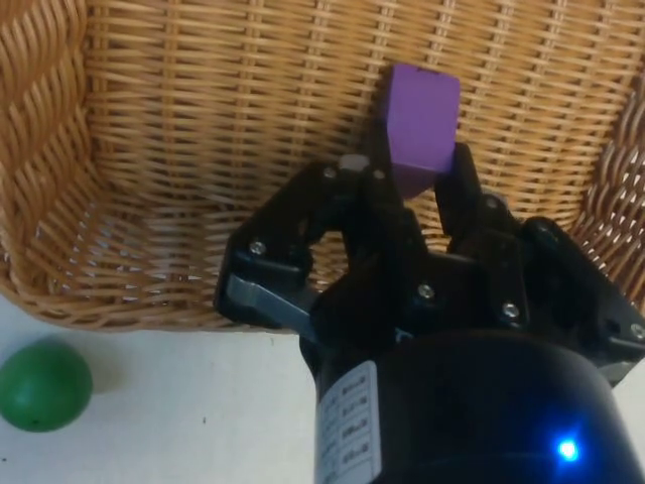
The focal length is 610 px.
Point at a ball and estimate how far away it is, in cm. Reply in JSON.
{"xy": [43, 385], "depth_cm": 28.7}
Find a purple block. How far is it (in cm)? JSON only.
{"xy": [417, 126], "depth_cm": 23.3}
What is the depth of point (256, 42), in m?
0.24
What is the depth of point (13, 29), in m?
0.18
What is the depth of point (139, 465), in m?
0.37
